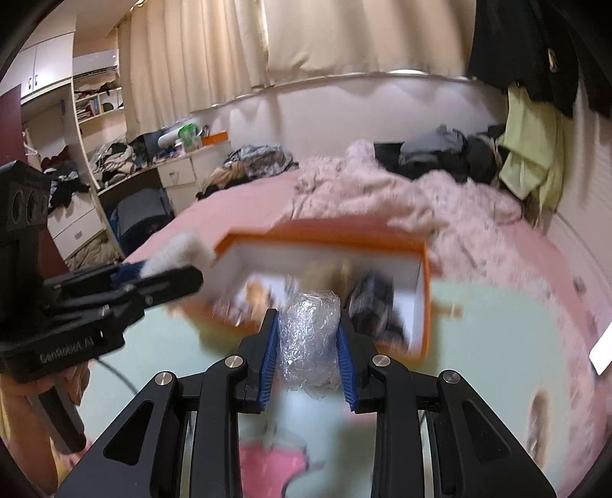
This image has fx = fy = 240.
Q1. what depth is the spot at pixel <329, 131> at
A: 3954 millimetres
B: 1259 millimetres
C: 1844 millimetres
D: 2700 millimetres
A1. B

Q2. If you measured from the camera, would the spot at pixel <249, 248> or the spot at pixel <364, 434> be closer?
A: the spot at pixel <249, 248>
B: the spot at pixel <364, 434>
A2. B

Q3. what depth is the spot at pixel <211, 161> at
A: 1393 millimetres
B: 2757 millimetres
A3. A

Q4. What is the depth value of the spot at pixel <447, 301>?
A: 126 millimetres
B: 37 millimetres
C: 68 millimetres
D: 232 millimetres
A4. D

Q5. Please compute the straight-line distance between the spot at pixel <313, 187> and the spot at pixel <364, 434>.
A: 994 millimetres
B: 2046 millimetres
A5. A

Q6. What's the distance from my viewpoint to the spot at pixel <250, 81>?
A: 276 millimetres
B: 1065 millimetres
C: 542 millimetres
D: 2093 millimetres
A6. B

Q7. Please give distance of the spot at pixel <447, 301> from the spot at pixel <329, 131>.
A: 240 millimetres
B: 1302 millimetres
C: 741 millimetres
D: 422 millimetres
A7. B

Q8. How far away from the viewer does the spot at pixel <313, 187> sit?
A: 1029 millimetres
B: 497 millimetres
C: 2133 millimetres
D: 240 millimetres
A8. A

